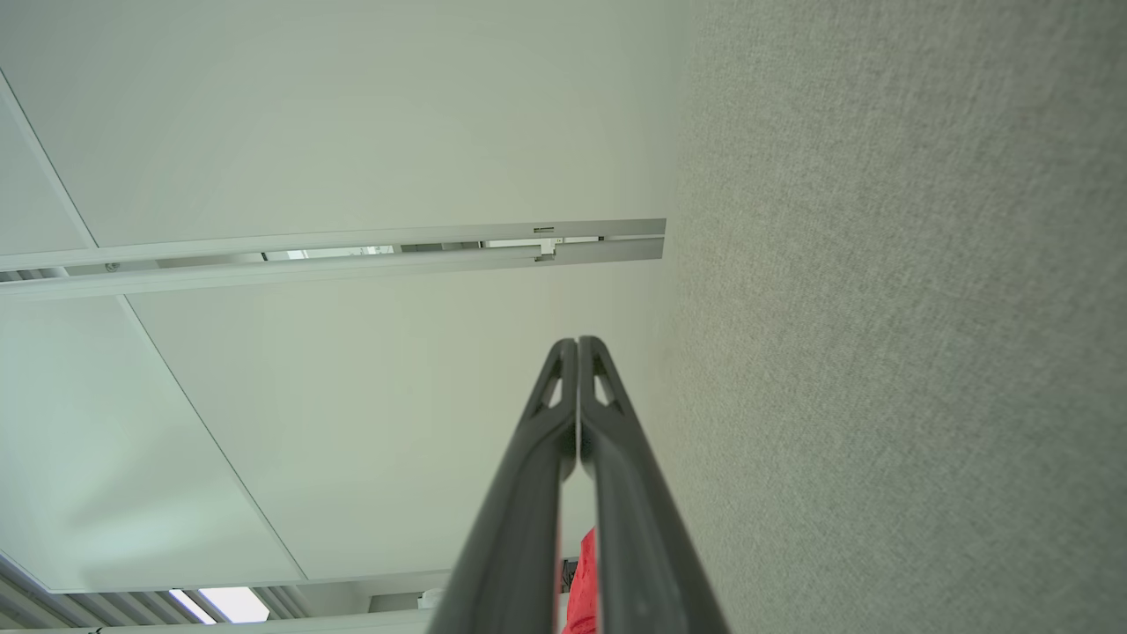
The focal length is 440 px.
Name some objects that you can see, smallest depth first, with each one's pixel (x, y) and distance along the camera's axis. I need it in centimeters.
white partition panel: [162, 121]; 62.8 cm
white partition panel: [371, 421]; 96.1 cm

